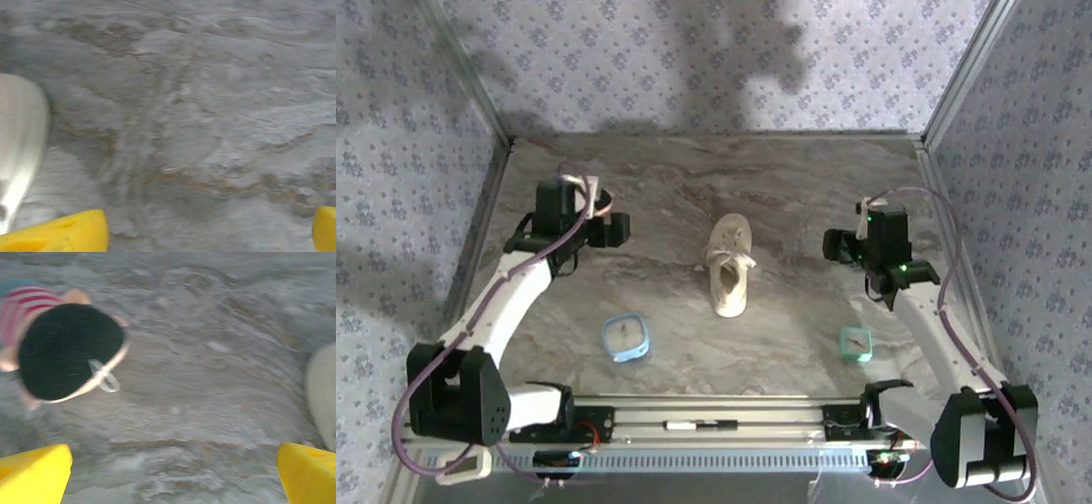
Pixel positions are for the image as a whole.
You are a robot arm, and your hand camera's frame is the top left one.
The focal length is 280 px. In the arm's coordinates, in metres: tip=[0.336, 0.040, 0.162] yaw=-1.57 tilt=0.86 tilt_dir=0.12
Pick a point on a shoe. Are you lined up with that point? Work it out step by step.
Shoe: at (8, 139)
Going straight down, the gripper lands at: (236, 230)
Gap right in the image ~ -0.189 m
Gap up in the image ~ 0.076 m
Image right, in the arm's axes = (cos(yaw), sin(yaw)) = (cos(-1.57), sin(-1.57)) = (0.001, -1.000)
Image up, in the arm's axes = (-sin(yaw), cos(yaw)) = (1.000, 0.001)
Move = gap right * image right + gap up * image up = -0.189 * (0.001, -1.000) + 0.076 * (1.000, 0.001) = (0.076, 0.189) m
New position = tip + move = (0.336, 0.040) + (0.076, 0.189) = (0.412, 0.229) m
Length of the move = sqrt(0.076**2 + 0.189**2) = 0.204 m
Lined up (within 0.02 m)? 0.204 >= 0.02, so no
